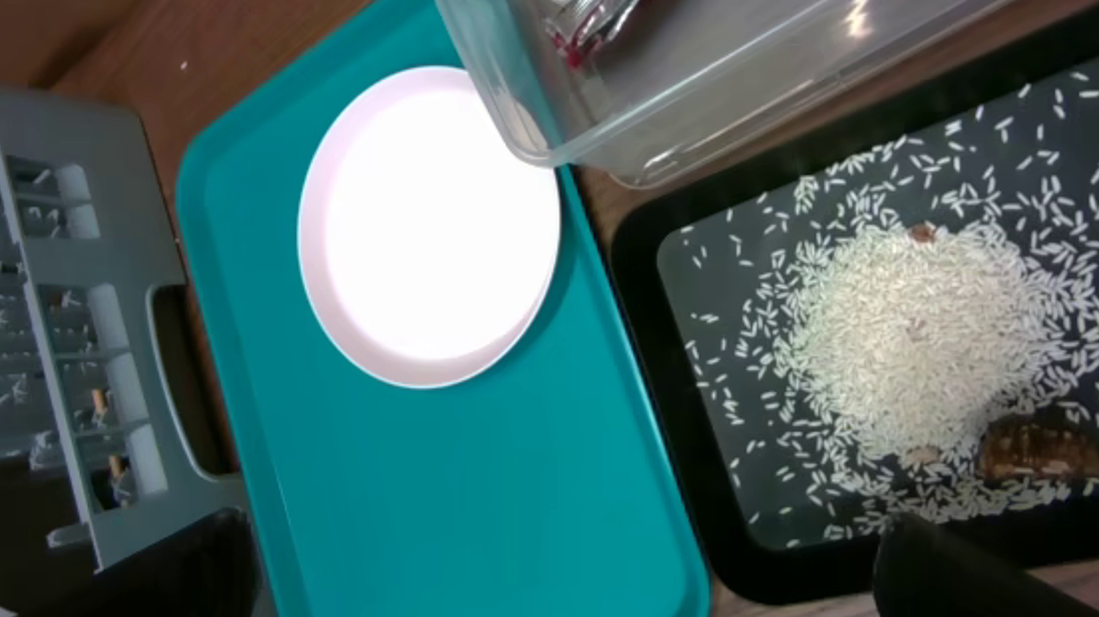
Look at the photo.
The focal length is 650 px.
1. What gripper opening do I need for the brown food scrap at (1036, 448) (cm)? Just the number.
2
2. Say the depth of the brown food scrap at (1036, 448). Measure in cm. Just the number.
25
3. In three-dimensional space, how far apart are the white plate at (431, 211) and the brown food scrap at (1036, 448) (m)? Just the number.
0.32
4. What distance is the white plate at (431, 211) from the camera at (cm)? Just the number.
39
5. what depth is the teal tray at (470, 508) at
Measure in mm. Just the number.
387
